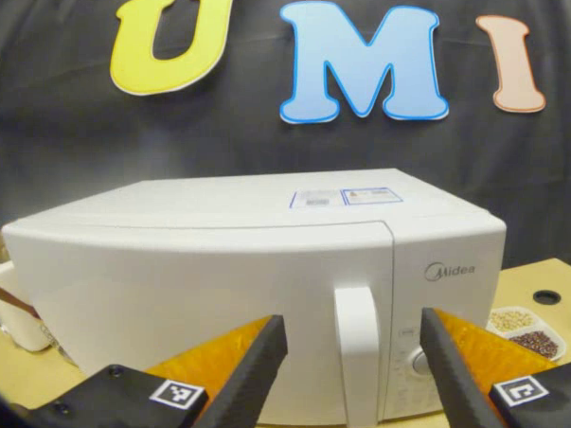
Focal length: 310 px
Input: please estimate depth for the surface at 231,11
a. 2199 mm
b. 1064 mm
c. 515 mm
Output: c. 515 mm
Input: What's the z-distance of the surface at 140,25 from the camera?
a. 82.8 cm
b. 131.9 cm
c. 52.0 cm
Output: c. 52.0 cm
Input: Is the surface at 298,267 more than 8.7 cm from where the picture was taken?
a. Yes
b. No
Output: a. Yes
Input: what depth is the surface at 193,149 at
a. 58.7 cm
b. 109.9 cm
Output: a. 58.7 cm
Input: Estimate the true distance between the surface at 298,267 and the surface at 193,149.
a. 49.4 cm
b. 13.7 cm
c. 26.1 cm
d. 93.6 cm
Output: a. 49.4 cm
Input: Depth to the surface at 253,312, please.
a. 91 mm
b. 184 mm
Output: b. 184 mm
